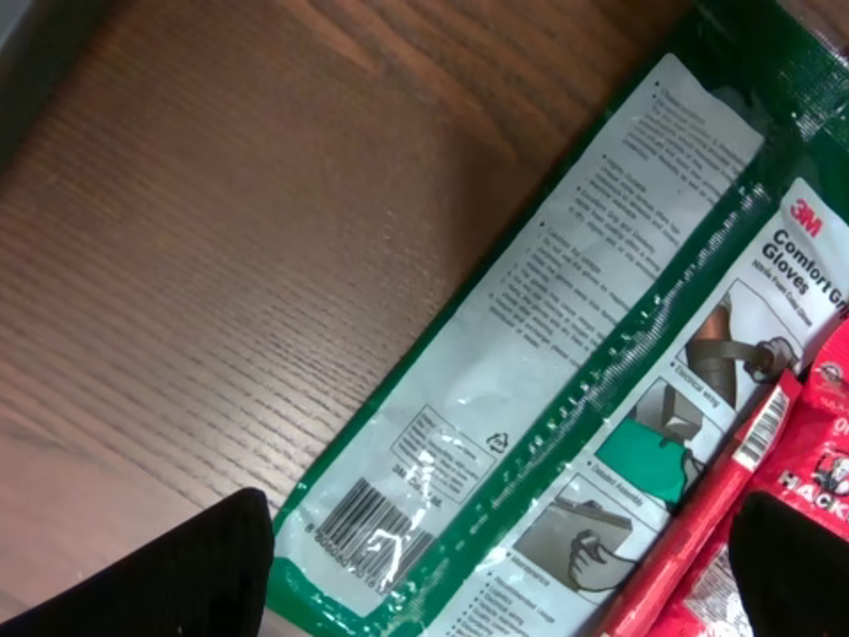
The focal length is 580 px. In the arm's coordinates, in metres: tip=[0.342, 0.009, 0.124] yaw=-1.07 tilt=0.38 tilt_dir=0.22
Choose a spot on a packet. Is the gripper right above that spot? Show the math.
Packet: pixel (763, 195)
Where the gripper would land: (459, 383)
Offset right in the picture: about 0.114 m
Offset up in the picture: about 0.070 m
Picture right, in the arm's axes = (cos(yaw), sin(yaw)) = (cos(-1.07), sin(-1.07)) = (0.480, -0.877)
Picture up, in the arm's axes = (-sin(yaw), cos(yaw)) = (0.877, 0.480)
Move = offset right * picture right + offset up * picture up = 0.114 * (0.480, -0.877) + 0.070 * (0.877, 0.480) = (0.116, -0.066) m
Goal = tip + move = (0.342, 0.009) + (0.116, -0.066) = (0.458, -0.057) m
Length of the move = sqrt(0.116^2 + (-0.066)^2) = 0.133 m
Lined up (within 0.02 m)? 0.133 >= 0.02, so no
